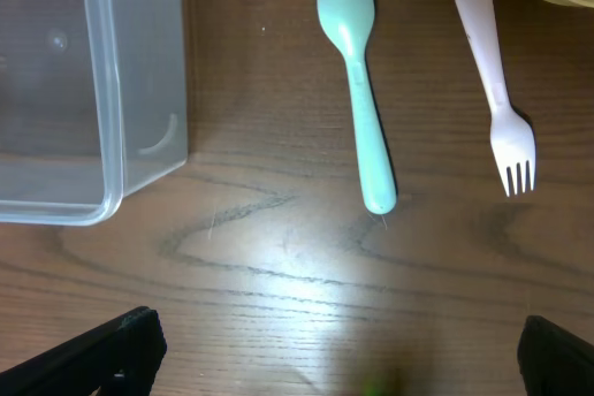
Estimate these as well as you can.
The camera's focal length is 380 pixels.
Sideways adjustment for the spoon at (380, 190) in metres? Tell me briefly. 0.03 meters to the right, approximately.
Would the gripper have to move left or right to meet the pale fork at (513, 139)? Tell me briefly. Hmm, right.
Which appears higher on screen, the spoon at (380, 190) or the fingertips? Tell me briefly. In the image, the spoon at (380, 190) appears higher than the fingertips.
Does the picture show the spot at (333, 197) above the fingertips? Yep.
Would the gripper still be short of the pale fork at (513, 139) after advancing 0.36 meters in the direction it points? nope
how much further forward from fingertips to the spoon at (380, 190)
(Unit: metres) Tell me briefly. About 0.16 meters, forward only.
